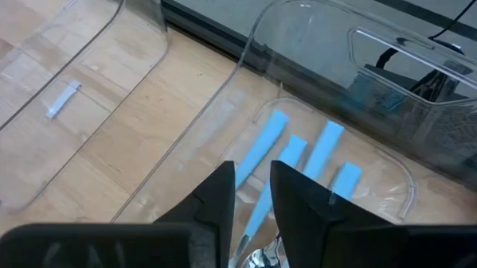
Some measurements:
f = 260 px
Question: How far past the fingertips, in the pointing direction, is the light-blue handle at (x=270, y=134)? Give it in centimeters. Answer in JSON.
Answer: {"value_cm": 11.2}

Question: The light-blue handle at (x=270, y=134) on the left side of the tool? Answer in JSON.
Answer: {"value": false}

